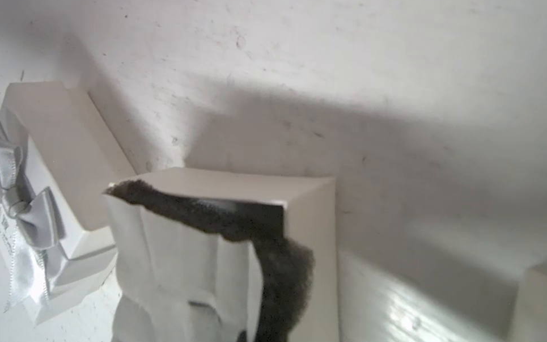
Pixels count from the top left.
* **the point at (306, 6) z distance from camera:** 0.114 m
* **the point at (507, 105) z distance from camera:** 0.092 m
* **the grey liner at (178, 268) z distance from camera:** 0.102 m
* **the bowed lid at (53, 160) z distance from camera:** 0.151 m
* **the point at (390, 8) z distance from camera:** 0.102 m
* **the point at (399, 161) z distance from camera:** 0.108 m
